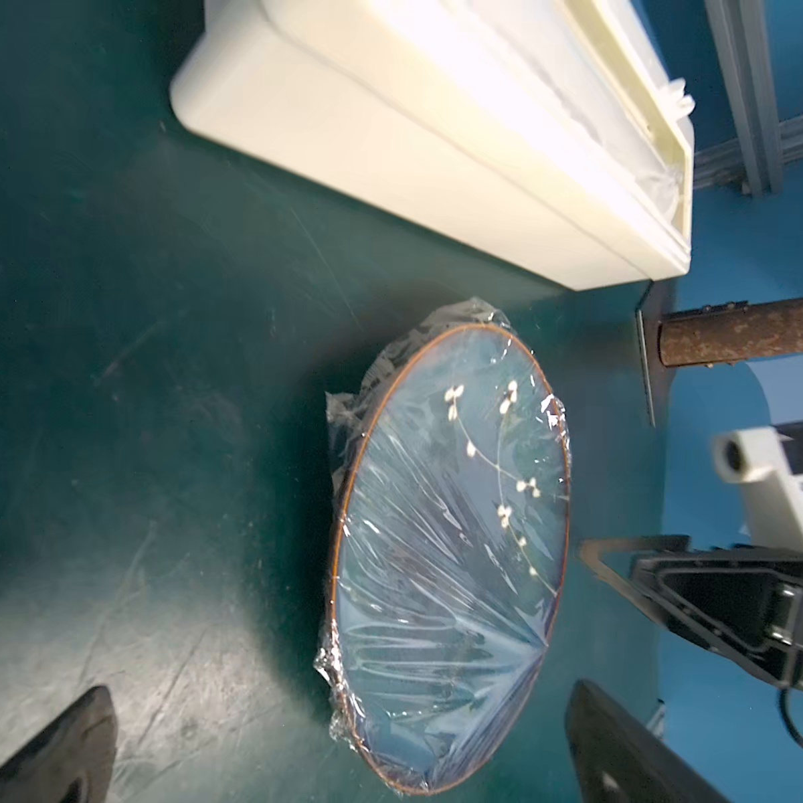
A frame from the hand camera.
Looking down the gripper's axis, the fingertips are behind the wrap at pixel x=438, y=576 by 0.101 m.
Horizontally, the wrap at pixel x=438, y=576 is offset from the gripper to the right.
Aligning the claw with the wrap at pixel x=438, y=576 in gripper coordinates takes 0.046 m right and 0.076 m down.
